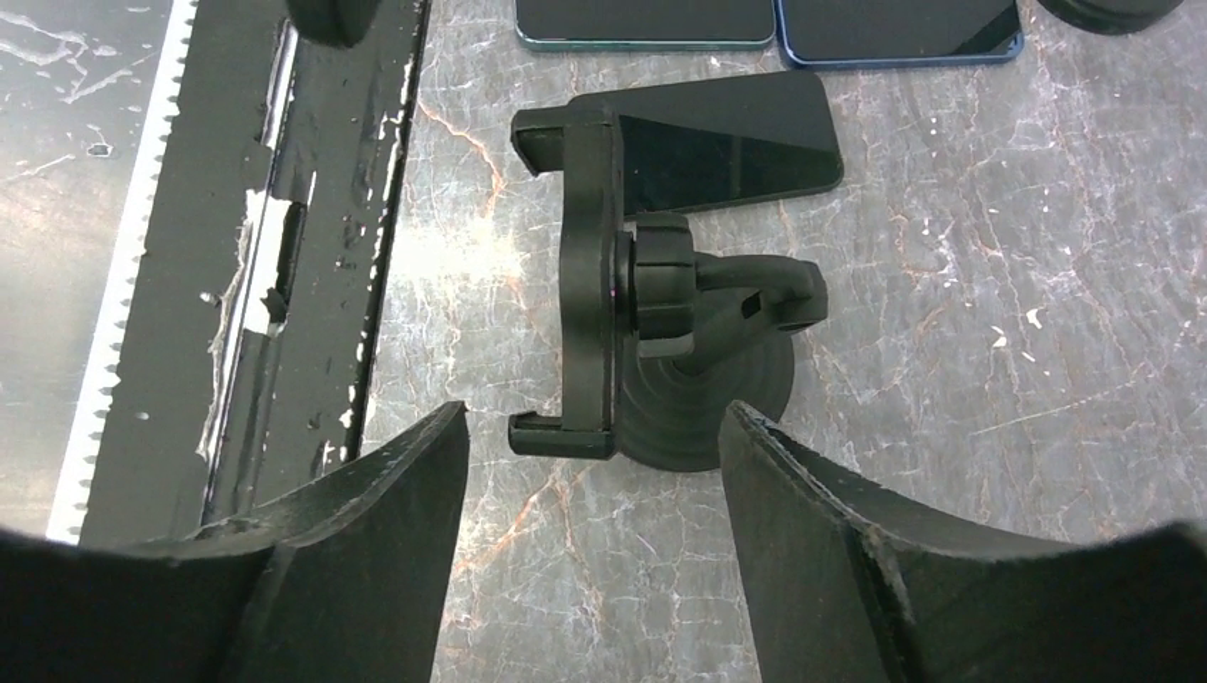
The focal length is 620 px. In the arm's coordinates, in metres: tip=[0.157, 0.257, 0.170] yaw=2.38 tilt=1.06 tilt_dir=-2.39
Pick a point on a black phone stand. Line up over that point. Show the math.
Black phone stand: pixel (685, 319)
Going straight down, the gripper lands at: (594, 412)
Error right in the picture ≈ 0.017 m
Error up in the picture ≈ 0.018 m
Picture right, in the arm's axes = (cos(yaw), sin(yaw)) = (cos(2.38), sin(2.38)) = (-0.724, 0.690)
Picture up, in the arm's axes = (-sin(yaw), cos(yaw)) = (-0.690, -0.724)
Move = error right × picture right + error up × picture up = 0.017 × (-0.724, 0.690) + 0.018 × (-0.690, -0.724) = (-0.025, -0.001) m
Target = tip + move = (0.157, 0.257) + (-0.025, -0.001) = (0.132, 0.256) m
Distance to move = √((-0.025)² + (-0.001)²) = 0.025 m
Lined up before the move (within 0.02 m)? 0.025 ≥ 0.02, so no
